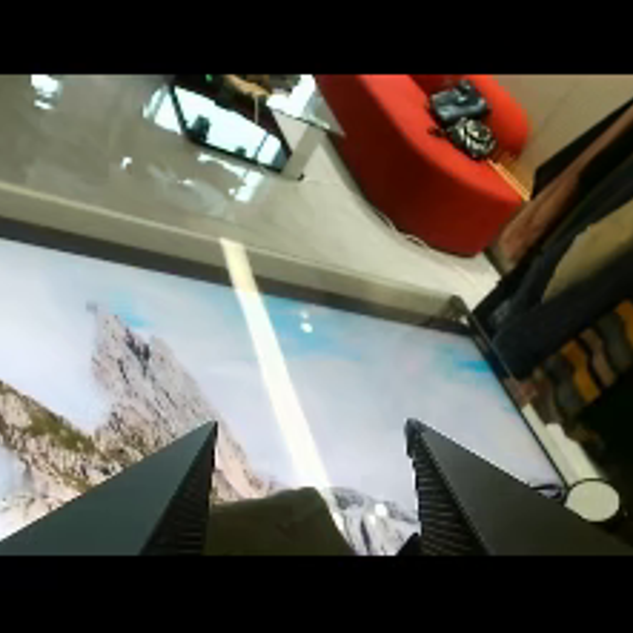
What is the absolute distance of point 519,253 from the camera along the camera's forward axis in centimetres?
160.9

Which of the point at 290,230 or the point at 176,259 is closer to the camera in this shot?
the point at 176,259

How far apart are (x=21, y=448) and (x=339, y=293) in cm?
71.8

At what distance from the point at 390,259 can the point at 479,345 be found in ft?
6.82

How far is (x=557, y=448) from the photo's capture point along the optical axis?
49.54 inches

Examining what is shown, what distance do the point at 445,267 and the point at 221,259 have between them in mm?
2815

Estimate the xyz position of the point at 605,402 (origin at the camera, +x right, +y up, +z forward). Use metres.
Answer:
(0.548, -0.163, 1.318)

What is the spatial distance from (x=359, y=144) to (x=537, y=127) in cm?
104.1

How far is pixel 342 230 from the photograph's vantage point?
3428 millimetres

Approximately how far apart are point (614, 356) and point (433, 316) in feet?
1.14

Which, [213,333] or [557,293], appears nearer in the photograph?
[213,333]

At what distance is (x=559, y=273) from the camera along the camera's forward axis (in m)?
1.42

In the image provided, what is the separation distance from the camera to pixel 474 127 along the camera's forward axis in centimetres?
408.0

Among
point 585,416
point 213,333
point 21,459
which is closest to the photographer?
point 21,459

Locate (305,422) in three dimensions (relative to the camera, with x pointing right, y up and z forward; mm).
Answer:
(-16, -145, 936)

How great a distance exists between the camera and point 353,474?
913 millimetres

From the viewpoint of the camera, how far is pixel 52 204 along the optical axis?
0.97 meters

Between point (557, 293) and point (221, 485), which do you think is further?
point (557, 293)

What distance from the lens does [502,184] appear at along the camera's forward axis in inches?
157.72

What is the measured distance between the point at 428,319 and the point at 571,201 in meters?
0.43

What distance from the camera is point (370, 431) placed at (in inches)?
39.58

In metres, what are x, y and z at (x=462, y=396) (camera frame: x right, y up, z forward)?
(0.260, -0.143, 1.231)

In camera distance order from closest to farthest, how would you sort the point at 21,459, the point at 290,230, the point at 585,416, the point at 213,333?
the point at 21,459 → the point at 213,333 → the point at 585,416 → the point at 290,230
